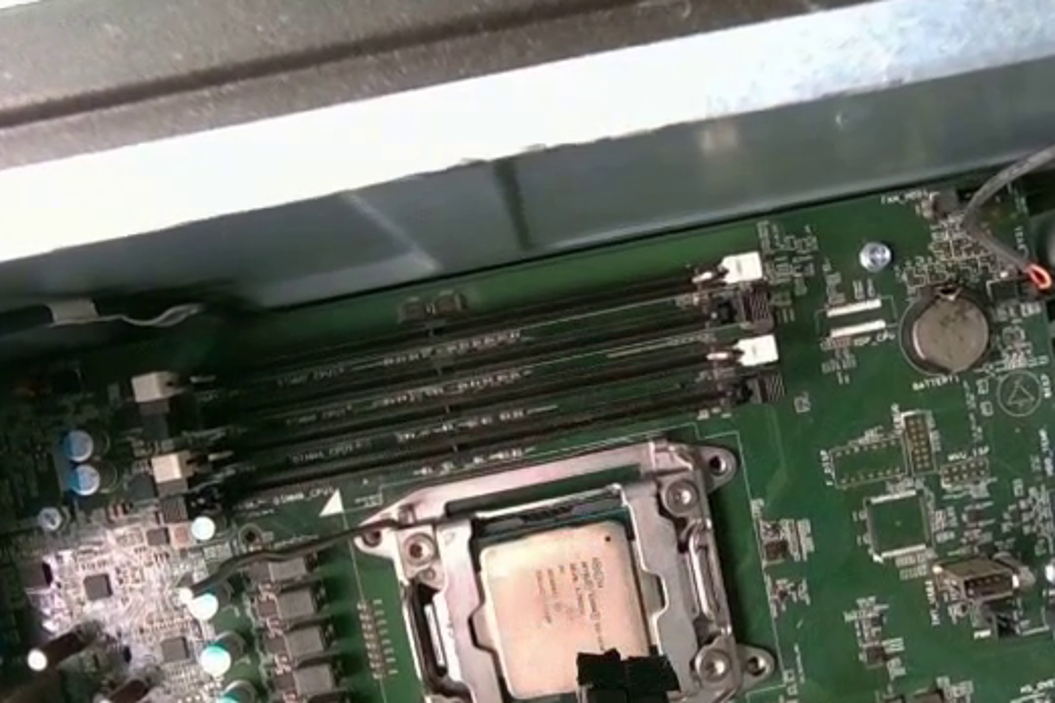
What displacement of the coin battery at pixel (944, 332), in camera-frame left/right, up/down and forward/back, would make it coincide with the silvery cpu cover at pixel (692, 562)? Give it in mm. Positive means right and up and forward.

(-66, -60, 0)

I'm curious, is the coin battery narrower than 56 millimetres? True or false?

True

